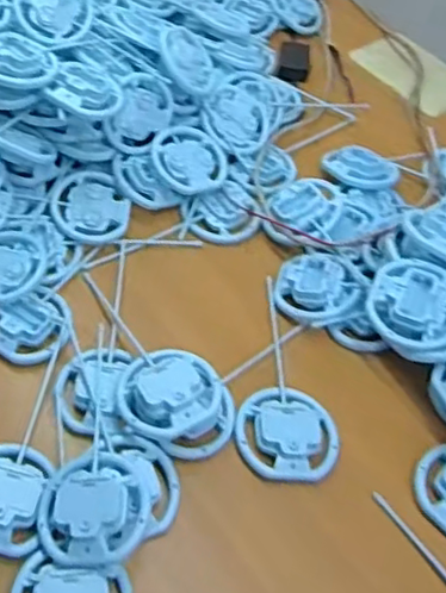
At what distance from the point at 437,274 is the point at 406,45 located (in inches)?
24.64

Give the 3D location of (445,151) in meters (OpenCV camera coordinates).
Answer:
(0.326, -0.217, 1.088)

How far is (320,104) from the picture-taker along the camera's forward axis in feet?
3.750

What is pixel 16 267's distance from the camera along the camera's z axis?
0.821 m

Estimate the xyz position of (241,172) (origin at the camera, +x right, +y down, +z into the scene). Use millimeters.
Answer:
(25, -176, 1001)

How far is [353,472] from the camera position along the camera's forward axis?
2.634ft

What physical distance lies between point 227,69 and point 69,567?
0.730 metres

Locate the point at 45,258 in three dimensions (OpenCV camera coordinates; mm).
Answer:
(-215, -46, 858)

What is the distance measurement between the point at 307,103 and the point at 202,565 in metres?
0.717

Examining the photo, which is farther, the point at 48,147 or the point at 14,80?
the point at 48,147

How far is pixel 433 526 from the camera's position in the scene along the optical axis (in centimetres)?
78.2

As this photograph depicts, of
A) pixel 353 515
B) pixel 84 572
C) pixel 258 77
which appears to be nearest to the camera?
pixel 84 572

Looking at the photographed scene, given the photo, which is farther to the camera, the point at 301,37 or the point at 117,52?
the point at 301,37

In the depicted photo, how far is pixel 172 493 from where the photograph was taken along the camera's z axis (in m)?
0.738

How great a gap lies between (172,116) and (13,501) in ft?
1.795

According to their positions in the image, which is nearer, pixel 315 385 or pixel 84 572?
pixel 84 572

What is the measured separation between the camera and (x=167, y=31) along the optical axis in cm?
94.5

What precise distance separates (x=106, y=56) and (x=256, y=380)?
457mm

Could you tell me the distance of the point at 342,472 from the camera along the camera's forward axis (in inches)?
31.58

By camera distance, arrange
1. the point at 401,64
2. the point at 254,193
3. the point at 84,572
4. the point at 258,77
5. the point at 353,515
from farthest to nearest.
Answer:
1. the point at 401,64
2. the point at 258,77
3. the point at 254,193
4. the point at 353,515
5. the point at 84,572

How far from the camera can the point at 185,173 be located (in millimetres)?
943

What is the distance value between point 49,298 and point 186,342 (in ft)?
0.553

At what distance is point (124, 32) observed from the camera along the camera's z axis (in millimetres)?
945
